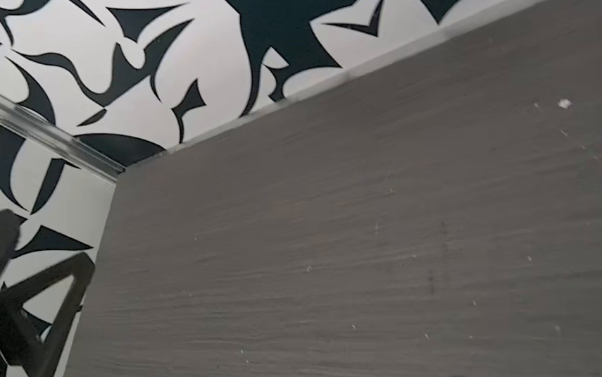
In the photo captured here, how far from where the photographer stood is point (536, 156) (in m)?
0.417

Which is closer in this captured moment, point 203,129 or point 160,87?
point 160,87

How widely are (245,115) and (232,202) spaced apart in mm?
153

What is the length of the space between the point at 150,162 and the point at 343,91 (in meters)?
0.428

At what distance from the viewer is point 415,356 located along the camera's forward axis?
41.4 centimetres

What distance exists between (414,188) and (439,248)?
61mm

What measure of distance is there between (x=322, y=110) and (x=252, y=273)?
0.662 feet

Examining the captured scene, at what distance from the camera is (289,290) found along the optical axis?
51.6cm

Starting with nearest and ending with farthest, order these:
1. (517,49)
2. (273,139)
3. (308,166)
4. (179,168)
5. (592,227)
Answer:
(592,227), (517,49), (308,166), (273,139), (179,168)

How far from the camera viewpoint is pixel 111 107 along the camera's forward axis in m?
0.737

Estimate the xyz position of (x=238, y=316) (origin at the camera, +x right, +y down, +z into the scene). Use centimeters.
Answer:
(-7.6, 13.2, 54.6)

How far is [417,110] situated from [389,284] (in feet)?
0.546

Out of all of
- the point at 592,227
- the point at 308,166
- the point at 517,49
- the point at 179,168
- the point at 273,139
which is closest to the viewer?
the point at 592,227

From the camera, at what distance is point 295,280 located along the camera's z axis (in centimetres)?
51.6

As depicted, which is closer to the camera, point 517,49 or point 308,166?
point 517,49

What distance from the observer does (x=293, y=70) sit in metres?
0.622

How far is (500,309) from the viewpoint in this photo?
0.390 meters

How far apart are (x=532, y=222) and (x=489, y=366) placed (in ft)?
0.341

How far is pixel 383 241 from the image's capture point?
0.471 m

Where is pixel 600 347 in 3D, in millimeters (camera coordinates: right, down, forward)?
(180, 89, 349)

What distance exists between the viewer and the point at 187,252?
2.130 feet

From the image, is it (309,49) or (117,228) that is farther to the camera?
(117,228)

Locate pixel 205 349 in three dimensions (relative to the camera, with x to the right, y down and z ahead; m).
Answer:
(-0.116, 0.171, 0.557)
